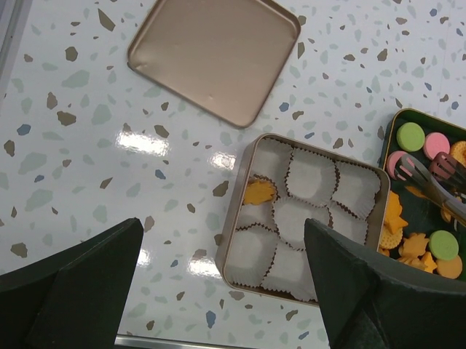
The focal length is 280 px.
Would 'it's to the left of the pink cookie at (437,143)' be a correct hint for locating the lid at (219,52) in this photo?

Yes

If the pink cookie is the target, is a leftward correction in the camera view the wrong move?

Yes

